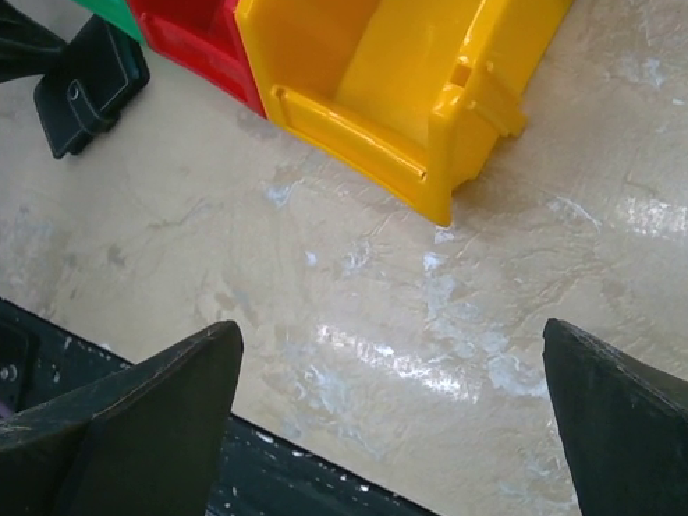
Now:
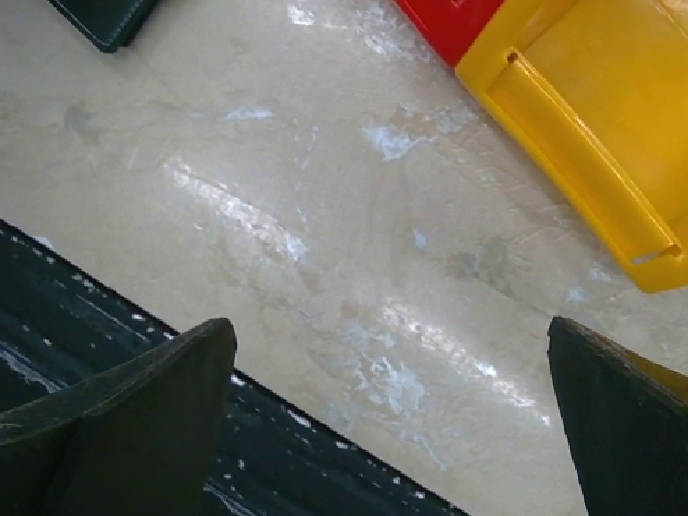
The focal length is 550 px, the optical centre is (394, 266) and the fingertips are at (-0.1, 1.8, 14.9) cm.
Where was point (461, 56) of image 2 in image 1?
[263, 108]
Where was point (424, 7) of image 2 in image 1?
[239, 90]
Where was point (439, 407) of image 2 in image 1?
[360, 398]
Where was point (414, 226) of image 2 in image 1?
[305, 249]
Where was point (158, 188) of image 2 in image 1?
[157, 284]
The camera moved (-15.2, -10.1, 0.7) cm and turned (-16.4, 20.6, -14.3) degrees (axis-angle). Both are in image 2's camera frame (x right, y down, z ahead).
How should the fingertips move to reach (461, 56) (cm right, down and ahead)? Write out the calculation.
In image 1: (263, 108)
Lens distortion: small
Without the rotation = (263, 108) rotated by (16.4, -20.6, 14.3) degrees = (66, -201)
Disparity in x = 66 - 461 = -395 px
Pixels from centre = 66 - 394 = -328 px
Depth = (focal length · move right - pixels from centre · move ahead) / disparity = (550 · (-15.2) - (-328) · 0.7) / (-395) = (-8360 - (-229.6)) / (-395) = -8130.4 / (-395) = 20.6 cm
Right of the camera = (x - centre x) · depth / focal length = (461 - 394) · 20.6 / 550 = 2.5 cm
Down from the camera = (y - centre y) · depth / focal length = (56 - 266) · 20.6 / 550 = -7.9 cm
Offset = (right, down, depth) - fingertips = (2.5, -7.9, 20.6) - (-0.1, 1.8, 14.9) = (2.6, -9.7, 5.7) cm
Between the fingers? no
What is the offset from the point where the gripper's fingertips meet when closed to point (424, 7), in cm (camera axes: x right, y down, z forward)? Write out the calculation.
In image 1: (239, 90)
Lens distortion: small
Without the rotation = (239, 90) rotated by (16.4, -20.6, 14.3) degrees = (32, -246)
Disparity in x = 32 - 424 = -392 px
Pixels from centre = 32 - 394 = -362 px
Depth = (focal length · move right - pixels from centre · move ahead) / disparity = (550 · (-15.2) - (-362) · 0.7) / (-392) = (-8360 - (-253.4)) / (-392) = -8106.6 / (-392) = 20.7 cm
Right of the camera = (x - centre x) · depth / focal length = (424 - 394) · 20.7 / 550 = 1.1 cm
Down from the camera = (y - centre y) · depth / focal length = (7 - 266) · 20.7 / 550 = -9.7 cm
Offset = (right, down, depth) - fingertips = (1.1, -9.7, 20.7) - (-0.1, 1.8, 14.9) = (1.2, -11.5, 5.8) cm
Between the fingers? no
